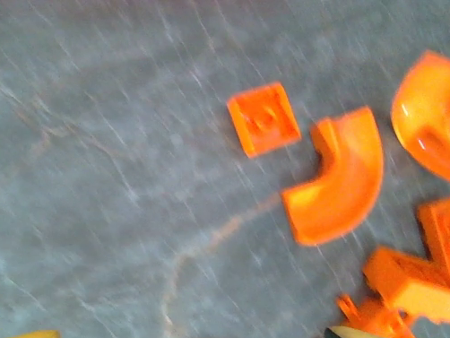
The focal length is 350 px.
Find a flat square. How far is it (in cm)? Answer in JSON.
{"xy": [263, 118], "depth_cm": 19.8}
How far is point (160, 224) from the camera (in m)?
0.190
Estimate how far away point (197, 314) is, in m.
0.192
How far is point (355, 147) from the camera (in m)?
0.209
